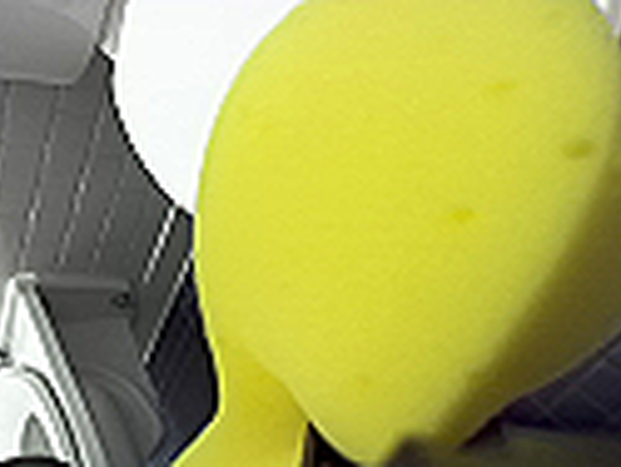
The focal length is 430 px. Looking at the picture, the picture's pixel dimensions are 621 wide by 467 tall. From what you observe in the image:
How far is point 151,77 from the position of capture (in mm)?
428

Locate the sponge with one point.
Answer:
(429, 226)

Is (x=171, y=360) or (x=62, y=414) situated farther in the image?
(x=171, y=360)

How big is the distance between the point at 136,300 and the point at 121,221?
0.290 metres

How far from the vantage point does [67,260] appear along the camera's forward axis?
3.208ft

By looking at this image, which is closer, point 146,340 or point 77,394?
point 77,394

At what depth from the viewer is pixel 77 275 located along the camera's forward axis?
3.331 ft

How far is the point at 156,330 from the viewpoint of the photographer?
1.320 meters

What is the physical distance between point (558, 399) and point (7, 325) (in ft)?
3.536

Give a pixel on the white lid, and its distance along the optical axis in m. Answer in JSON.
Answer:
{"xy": [186, 72], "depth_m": 0.389}

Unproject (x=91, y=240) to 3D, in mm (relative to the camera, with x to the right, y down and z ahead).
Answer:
(-518, 18, 989)

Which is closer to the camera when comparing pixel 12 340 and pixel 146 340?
pixel 12 340

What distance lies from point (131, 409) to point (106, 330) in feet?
0.820

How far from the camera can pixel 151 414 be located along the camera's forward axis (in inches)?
37.77

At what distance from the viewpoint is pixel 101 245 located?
1.015 meters

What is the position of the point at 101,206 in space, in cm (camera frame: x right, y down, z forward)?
(-47.5, -6.2, 95.3)

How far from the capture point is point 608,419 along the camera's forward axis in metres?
0.552

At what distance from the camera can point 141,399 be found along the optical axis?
0.963 meters

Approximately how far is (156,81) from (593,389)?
0.626m
